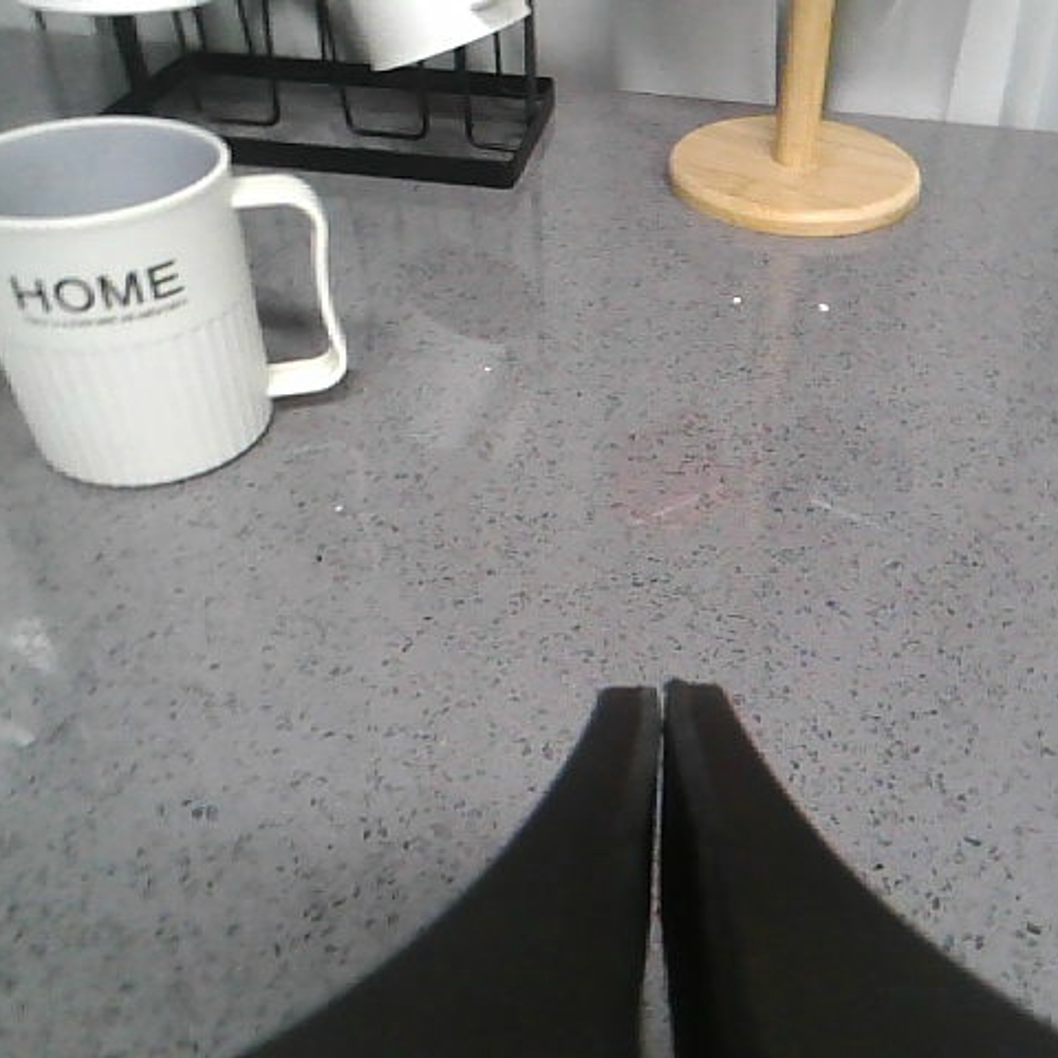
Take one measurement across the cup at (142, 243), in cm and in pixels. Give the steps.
Real span: about 12.0 cm
Edge pixels: (123, 117), (178, 479)
Apparent span = sqrt((178 - 123)^2 + (479 - 117)^2) = 366 px
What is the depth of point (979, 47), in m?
0.642
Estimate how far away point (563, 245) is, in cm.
51.9
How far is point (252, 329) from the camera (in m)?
0.369
